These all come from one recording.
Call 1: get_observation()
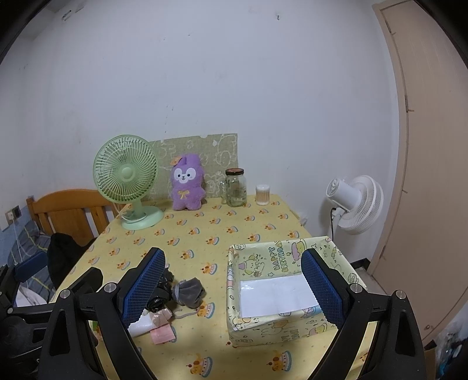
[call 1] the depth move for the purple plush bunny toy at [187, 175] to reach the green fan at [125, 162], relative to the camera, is closer
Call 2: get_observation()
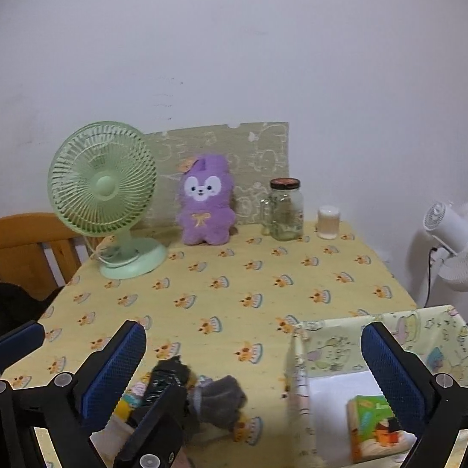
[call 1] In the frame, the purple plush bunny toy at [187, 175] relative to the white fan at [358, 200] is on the left.
